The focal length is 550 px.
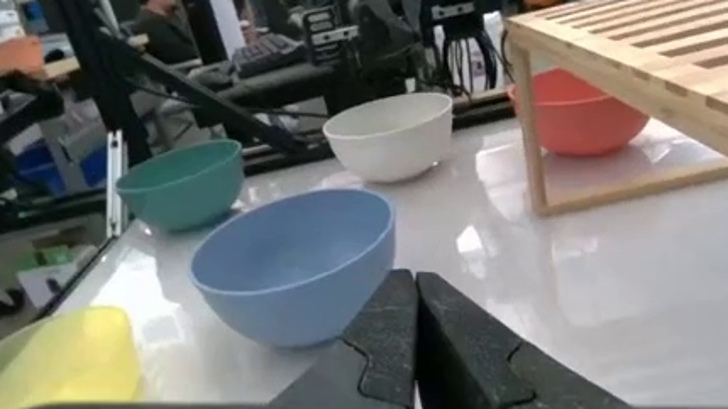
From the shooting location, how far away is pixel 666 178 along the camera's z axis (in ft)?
1.580

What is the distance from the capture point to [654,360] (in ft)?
1.021

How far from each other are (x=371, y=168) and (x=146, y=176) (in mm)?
291

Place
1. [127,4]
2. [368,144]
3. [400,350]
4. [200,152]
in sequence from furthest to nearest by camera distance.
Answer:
[127,4], [200,152], [368,144], [400,350]

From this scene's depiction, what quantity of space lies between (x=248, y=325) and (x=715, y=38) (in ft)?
0.985

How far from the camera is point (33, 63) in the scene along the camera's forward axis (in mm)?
2464

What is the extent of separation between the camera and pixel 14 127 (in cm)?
79.3

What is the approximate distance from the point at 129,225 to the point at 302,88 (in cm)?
59.6

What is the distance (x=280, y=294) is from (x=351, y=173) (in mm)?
394

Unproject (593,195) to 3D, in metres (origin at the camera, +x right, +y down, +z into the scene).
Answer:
(0.203, -0.008, 0.485)

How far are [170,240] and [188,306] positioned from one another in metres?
0.167

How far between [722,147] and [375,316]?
15.8 cm

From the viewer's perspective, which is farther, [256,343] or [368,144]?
[368,144]

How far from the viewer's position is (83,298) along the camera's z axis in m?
0.552

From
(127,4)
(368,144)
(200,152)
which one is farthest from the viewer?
(127,4)

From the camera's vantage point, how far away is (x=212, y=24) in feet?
6.456

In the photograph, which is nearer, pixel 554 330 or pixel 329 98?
pixel 554 330

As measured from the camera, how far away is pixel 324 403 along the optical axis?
5.9 centimetres

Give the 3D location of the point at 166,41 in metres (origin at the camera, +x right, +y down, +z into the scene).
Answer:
(-1.338, -1.108, 3.705)

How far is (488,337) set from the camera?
0.076 meters

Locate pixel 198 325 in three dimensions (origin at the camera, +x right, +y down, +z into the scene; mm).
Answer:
(-138, 101, 459)

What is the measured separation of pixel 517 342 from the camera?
74 mm

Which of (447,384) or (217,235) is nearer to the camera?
(447,384)
